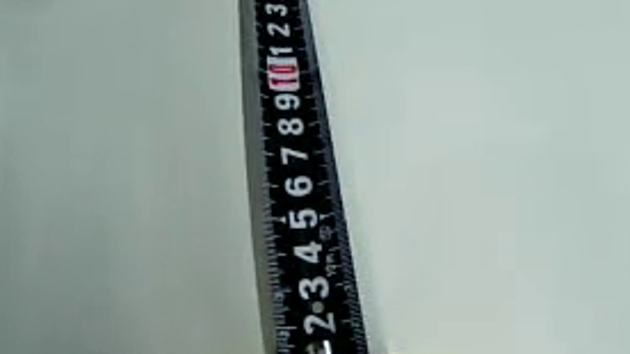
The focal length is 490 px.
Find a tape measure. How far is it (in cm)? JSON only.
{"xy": [309, 284], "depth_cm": 12.2}
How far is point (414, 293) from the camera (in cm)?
13.4
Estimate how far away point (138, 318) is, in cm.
13.2
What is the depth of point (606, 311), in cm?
12.7
